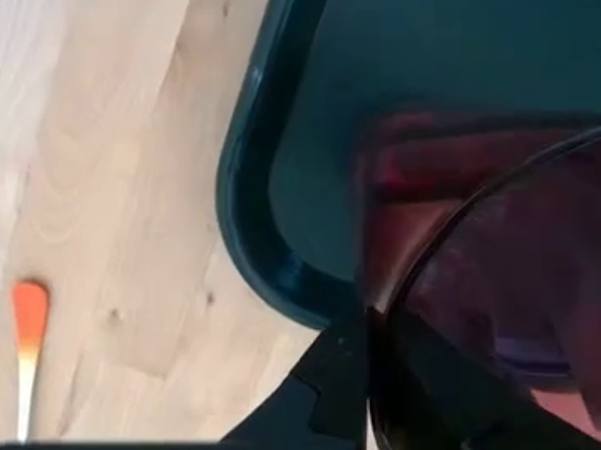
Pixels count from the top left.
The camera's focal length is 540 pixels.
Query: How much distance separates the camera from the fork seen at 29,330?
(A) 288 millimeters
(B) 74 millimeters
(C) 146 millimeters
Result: A
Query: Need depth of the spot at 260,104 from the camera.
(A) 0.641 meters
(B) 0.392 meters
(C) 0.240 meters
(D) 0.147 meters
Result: C
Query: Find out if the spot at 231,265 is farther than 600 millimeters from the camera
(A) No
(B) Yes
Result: A
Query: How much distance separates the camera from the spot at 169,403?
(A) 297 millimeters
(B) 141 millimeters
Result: A
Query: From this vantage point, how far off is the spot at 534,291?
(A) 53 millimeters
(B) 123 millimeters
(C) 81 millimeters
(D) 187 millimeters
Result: B
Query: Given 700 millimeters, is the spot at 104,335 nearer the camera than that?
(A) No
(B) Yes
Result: B
